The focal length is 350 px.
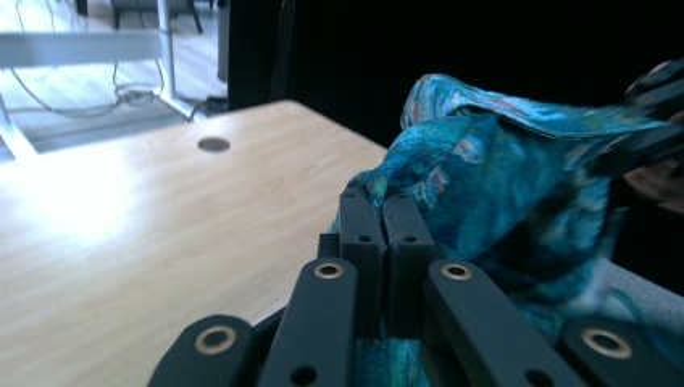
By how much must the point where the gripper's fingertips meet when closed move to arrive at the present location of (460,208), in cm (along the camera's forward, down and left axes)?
(3.5, 0.0, -4.0)

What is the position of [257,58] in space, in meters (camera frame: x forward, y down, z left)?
(1.594, -0.614, 0.378)

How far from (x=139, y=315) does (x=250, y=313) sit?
9.2 cm

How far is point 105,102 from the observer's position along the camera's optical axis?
182.3 cm

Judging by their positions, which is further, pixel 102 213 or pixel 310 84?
pixel 310 84

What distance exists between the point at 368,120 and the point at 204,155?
41.07 inches

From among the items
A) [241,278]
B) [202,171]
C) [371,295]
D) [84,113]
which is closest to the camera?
[371,295]

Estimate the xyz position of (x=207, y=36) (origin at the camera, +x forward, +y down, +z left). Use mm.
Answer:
(3191, -1440, 1219)

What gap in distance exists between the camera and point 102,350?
10.43 inches

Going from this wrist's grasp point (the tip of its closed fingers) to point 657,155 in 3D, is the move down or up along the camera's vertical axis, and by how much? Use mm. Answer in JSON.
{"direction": "up", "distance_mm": 27}

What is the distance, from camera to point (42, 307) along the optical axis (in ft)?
0.930

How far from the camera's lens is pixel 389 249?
83 mm

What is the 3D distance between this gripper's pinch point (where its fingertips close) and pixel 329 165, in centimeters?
45.2

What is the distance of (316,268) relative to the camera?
7.3 centimetres

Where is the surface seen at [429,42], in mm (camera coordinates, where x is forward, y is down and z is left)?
(1194, -516, -309)

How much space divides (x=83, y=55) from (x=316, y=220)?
1696 millimetres

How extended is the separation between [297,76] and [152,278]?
146.2cm

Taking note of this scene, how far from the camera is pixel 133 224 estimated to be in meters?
0.375

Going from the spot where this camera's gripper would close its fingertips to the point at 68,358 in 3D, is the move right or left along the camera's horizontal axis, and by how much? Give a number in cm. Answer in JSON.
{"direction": "left", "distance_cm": 21.1}

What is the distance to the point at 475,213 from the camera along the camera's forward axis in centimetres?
15.2

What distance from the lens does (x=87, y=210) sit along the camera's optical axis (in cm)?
37.9

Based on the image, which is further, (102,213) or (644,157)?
(102,213)

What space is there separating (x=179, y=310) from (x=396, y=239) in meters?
0.287

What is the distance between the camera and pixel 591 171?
0.174 meters

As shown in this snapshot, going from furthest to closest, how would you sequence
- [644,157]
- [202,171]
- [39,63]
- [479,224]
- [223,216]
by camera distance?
1. [39,63]
2. [202,171]
3. [223,216]
4. [644,157]
5. [479,224]

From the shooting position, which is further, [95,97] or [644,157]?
[95,97]

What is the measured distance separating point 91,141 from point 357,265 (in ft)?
6.015
